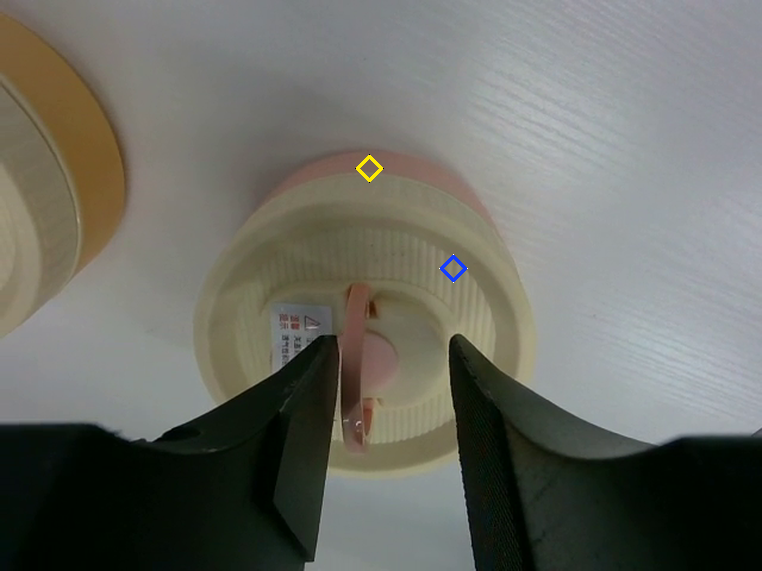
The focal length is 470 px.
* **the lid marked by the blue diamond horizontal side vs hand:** Right
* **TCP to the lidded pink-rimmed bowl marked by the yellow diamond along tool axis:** 2 in
